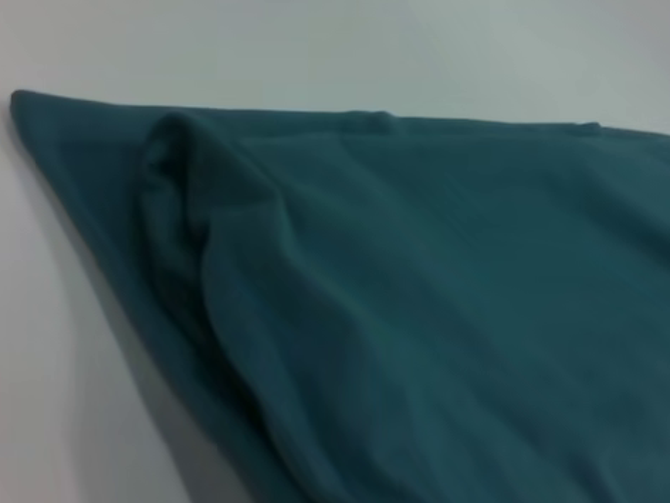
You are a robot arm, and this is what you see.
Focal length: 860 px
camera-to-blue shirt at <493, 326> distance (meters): 0.341
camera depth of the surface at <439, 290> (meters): 0.338
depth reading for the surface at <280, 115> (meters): 0.366
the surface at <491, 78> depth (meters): 0.529
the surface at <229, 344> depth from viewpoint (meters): 0.263
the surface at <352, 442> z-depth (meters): 0.262
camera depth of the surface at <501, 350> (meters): 0.334
